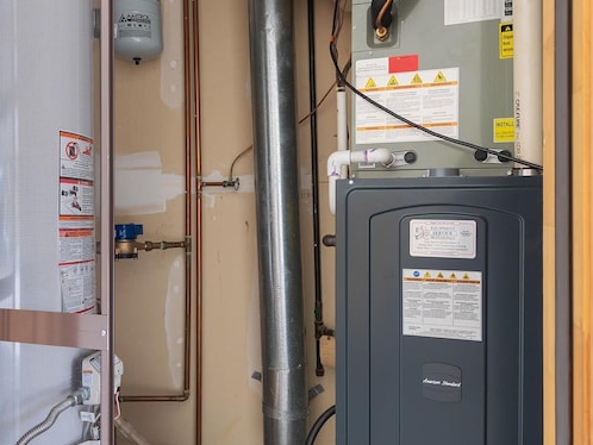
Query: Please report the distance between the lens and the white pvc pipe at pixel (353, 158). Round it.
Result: 1.4 metres
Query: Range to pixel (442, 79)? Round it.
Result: 1.3 metres
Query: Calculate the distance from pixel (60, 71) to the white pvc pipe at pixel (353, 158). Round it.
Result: 0.6 metres
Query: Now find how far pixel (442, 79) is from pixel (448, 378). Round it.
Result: 0.6 metres
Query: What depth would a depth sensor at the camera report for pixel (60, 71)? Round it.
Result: 1.2 metres
